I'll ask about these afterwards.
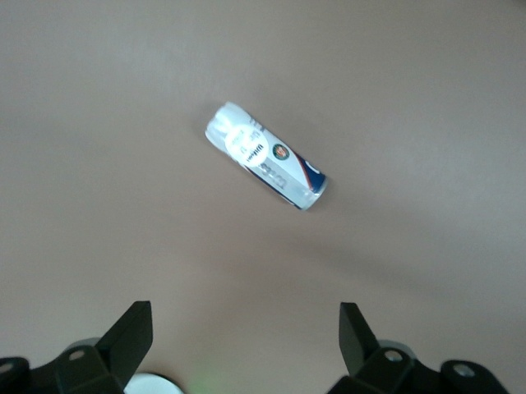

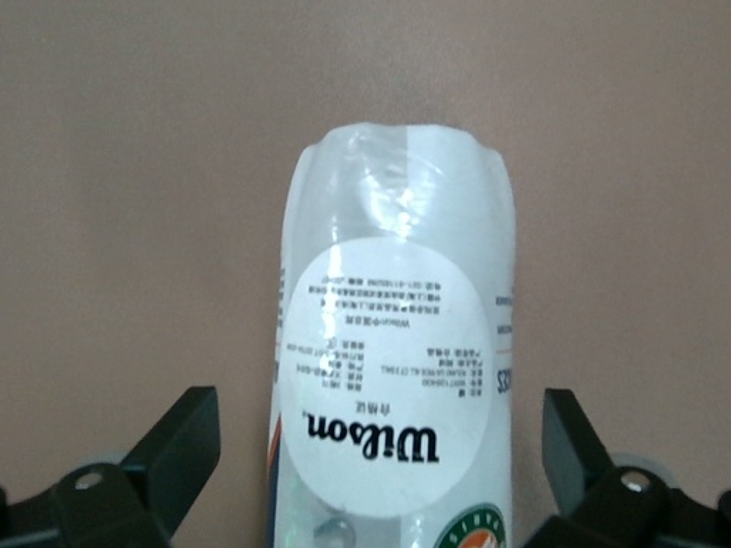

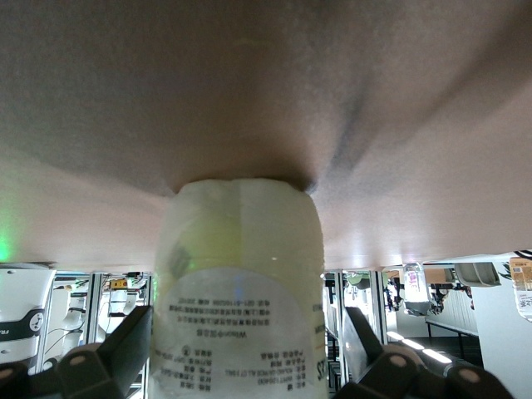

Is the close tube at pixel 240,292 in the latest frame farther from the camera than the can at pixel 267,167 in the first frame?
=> no
